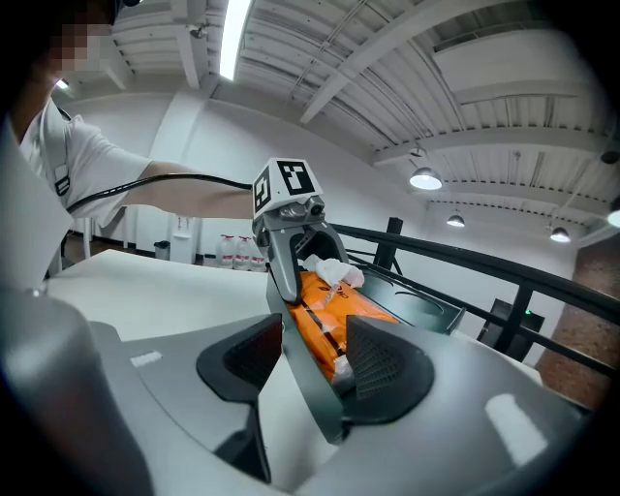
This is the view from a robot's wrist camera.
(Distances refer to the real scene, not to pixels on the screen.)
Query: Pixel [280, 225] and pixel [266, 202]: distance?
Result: I'd say 3.4 centimetres.
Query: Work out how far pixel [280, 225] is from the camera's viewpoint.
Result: The camera is 18.9 centimetres from pixel [280, 225].
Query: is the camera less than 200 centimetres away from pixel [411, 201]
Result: no
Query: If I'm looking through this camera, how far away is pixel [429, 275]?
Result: It's roughly 289.8 centimetres from the lens.
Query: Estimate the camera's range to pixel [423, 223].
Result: The camera is 347.2 centimetres from pixel [423, 223].
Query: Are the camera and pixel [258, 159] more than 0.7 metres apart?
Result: yes
